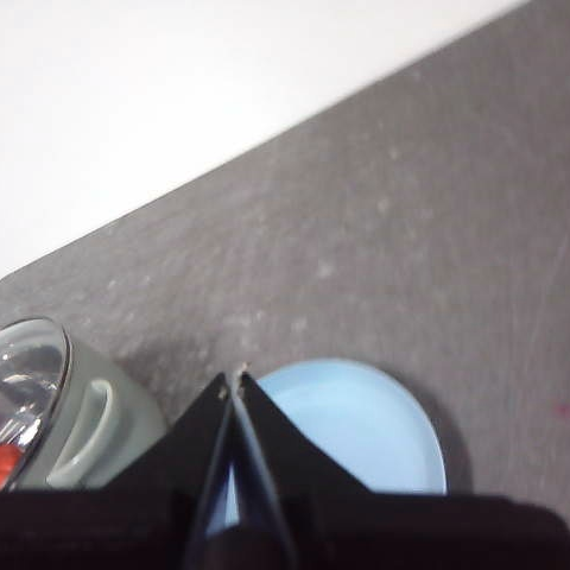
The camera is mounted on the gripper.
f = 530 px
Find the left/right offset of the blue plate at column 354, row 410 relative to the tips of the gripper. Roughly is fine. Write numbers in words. Right: nine centimetres
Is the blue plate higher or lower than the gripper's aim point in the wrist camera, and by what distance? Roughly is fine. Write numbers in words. Down: fifteen centimetres
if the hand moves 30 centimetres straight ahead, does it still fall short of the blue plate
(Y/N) N
